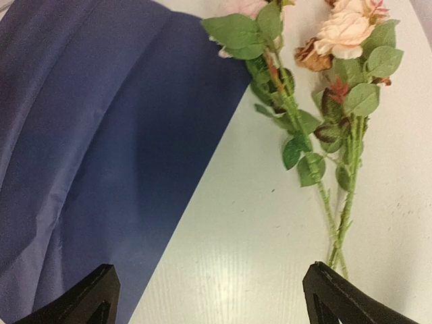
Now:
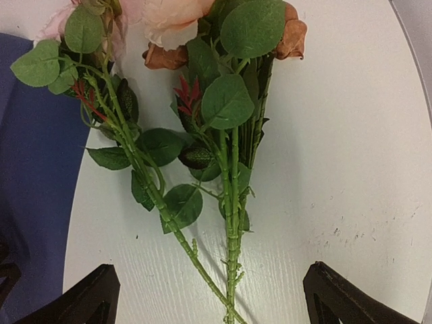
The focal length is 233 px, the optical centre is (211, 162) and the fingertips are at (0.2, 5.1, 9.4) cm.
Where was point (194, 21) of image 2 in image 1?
[356, 46]
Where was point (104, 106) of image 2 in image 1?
[277, 80]
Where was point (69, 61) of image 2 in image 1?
[260, 38]
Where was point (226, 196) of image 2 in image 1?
[352, 160]
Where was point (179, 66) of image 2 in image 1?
[321, 70]
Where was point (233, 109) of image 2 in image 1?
[366, 104]
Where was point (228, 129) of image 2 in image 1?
[358, 116]
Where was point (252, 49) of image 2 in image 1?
[381, 72]
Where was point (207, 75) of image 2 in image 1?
[351, 81]
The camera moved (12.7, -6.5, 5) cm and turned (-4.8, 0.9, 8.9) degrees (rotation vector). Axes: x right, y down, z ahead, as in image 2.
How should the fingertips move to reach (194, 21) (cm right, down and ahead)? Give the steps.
Match in image 1: (356, 46)
Lens distortion: too large to triangulate
Depth ≈ 11.4 cm
Right of the camera ≈ -1.0 cm
Down from the camera ≈ -7.9 cm
From the fingertips = (right, down, depth) − fingertips = (-1.0, -7.9, 11.4) − (0.2, 5.1, 9.4) = (-1.2, -13.0, 2.0) cm
Between the fingers? no
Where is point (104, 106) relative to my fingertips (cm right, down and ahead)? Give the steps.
Match in image 1: (277, 80)
Lens distortion: too large to triangulate
Depth ≈ 15.8 cm
Right of the camera ≈ -8.0 cm
Down from the camera ≈ -4.2 cm
From the fingertips = (right, down, depth) − fingertips = (-8.0, -4.2, 15.8) − (0.2, 5.1, 9.4) = (-8.2, -9.3, 6.4) cm
Between the fingers? no
